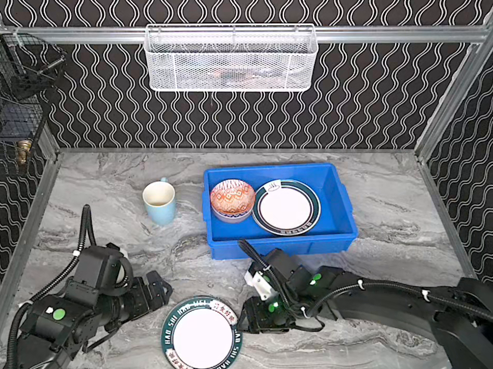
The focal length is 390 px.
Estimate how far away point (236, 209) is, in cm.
103.2
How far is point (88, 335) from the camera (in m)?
0.547
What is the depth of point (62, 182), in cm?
114.9
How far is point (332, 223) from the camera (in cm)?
104.9
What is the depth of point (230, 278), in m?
0.957
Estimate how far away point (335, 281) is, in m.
0.628
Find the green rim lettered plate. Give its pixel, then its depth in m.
(202, 337), 0.858 m
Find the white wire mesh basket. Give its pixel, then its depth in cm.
(261, 66), 97.2 cm
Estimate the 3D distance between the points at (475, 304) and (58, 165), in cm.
112.1
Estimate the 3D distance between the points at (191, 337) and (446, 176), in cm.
87.0
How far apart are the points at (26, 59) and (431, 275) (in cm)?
116.6
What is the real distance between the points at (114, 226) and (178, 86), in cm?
41.1
